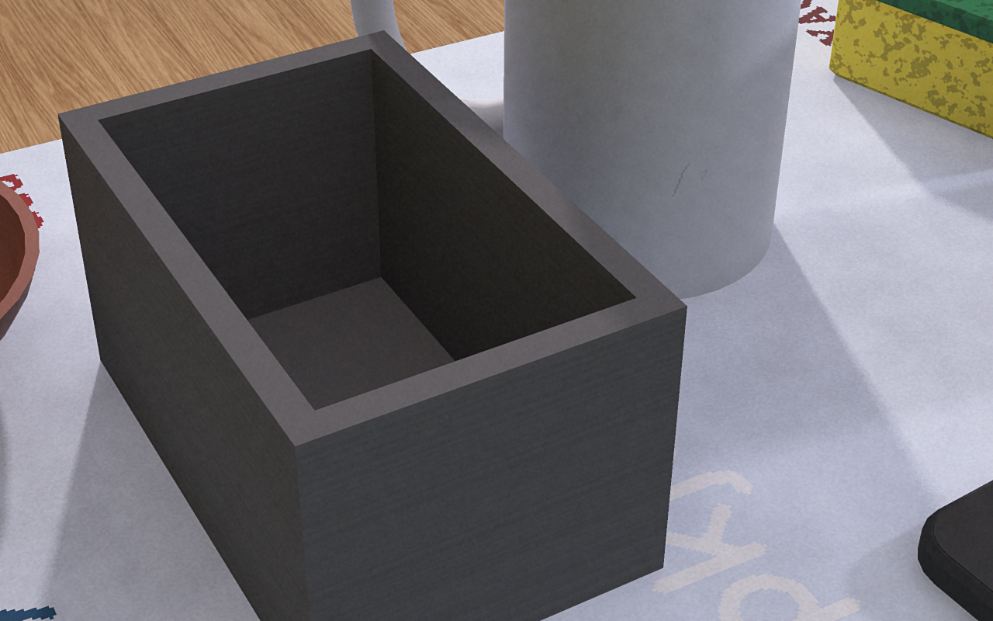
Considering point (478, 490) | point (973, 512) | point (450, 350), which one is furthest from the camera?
point (450, 350)

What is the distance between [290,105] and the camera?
13.96 inches

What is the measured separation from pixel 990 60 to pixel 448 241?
0.17 metres

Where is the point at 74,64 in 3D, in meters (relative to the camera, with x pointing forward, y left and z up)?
(2.390, 0.597, 0.347)

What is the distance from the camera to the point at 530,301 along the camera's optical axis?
325 mm

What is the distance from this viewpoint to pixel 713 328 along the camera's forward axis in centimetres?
38.3

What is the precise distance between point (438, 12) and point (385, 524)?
2299 mm

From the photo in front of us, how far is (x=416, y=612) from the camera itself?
292 millimetres

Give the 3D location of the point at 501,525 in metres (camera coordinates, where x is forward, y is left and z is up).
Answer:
(0.291, -0.001, -0.037)

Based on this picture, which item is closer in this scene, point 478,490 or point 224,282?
point 478,490

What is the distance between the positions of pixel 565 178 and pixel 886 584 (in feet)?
0.38

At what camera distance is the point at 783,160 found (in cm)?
44.1

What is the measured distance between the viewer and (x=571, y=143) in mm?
372

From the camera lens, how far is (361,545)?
276 millimetres

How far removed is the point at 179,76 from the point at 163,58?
60 mm

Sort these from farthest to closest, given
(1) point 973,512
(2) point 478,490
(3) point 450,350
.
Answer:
(3) point 450,350, (1) point 973,512, (2) point 478,490

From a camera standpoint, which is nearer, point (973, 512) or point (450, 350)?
point (973, 512)

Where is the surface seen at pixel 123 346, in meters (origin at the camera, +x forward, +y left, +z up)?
(0.346, 0.076, -0.007)

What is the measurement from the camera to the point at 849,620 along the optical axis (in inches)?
12.30

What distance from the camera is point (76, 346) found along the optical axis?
1.235ft

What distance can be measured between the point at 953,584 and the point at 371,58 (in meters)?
0.16

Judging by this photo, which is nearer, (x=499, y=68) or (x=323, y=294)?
(x=323, y=294)

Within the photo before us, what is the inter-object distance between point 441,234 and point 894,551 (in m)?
0.11
